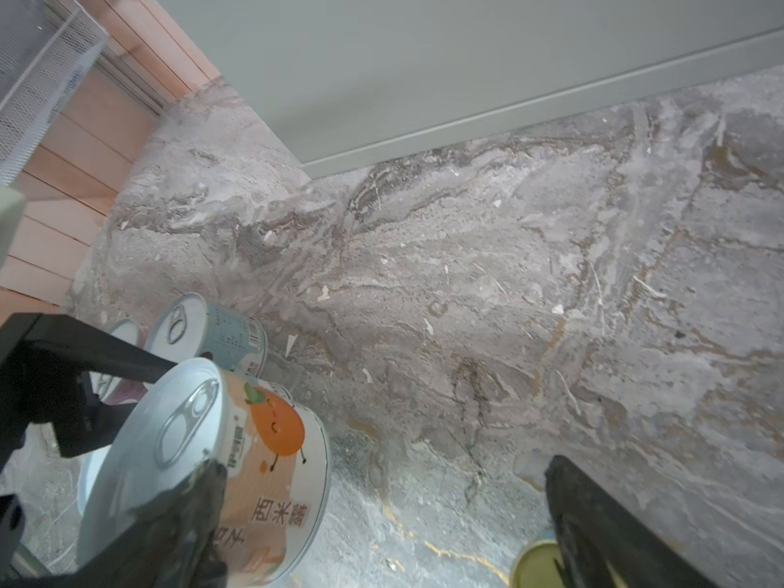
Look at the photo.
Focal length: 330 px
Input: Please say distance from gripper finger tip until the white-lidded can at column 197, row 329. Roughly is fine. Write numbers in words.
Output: Eight inches.
